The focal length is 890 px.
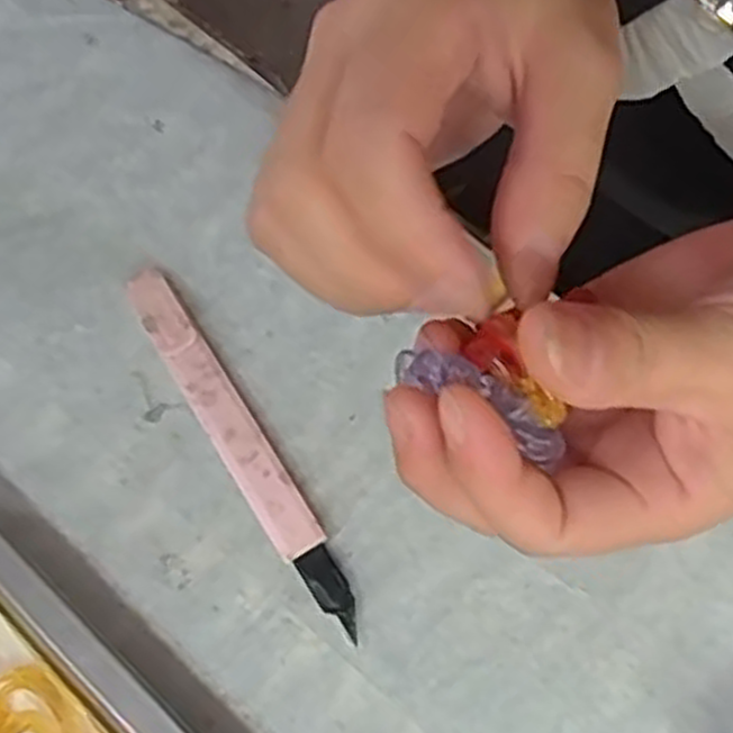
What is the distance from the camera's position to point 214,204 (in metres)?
0.328

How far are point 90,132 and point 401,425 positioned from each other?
0.726 ft

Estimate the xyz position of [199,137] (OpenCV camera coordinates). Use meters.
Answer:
(-0.062, -0.085, 0.336)

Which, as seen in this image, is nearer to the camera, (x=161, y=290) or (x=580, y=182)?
(x=580, y=182)

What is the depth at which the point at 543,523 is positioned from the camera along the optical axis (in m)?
0.170

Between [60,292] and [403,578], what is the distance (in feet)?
0.513

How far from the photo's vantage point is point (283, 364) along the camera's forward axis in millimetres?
306

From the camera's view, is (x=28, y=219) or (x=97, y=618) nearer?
(x=97, y=618)

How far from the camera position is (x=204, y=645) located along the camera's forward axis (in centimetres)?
28.1

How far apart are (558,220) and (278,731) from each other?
182 millimetres

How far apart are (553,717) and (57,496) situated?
173 millimetres

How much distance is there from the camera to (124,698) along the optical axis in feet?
0.851

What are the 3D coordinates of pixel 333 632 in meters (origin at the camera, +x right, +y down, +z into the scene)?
(-0.010, 0.083, 0.278)

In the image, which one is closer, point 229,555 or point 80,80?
point 229,555

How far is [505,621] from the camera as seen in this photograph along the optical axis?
275 millimetres

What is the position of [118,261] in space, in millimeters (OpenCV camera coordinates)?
(-88, -37, 324)

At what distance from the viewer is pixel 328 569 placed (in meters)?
0.278

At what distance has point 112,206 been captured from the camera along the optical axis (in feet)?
1.088

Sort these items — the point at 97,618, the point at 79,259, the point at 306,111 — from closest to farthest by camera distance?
the point at 306,111
the point at 97,618
the point at 79,259

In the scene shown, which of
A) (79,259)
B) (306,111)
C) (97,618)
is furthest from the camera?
(79,259)

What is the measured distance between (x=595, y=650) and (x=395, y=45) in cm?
19.2

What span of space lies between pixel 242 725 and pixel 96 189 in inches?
7.66

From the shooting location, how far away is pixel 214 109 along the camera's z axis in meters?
0.339
